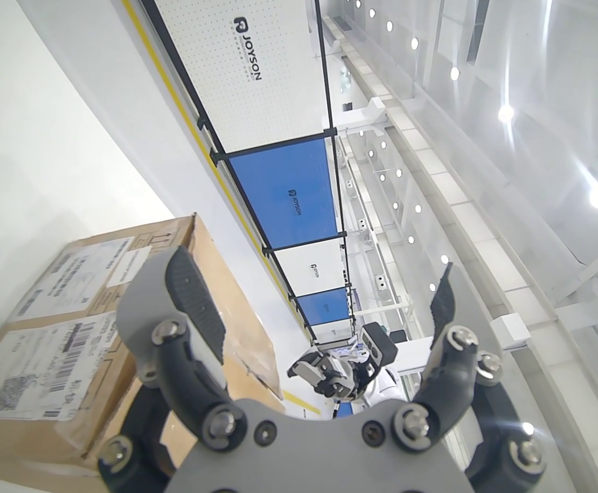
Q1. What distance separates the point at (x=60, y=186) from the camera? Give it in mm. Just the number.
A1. 329

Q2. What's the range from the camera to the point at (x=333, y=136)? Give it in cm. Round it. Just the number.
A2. 238

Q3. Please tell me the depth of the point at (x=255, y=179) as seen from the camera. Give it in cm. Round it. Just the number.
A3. 269

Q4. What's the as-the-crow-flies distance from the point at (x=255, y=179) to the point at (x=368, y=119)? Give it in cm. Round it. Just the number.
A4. 627

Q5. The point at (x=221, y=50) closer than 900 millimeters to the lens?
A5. No

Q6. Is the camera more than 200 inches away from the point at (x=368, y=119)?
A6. Yes

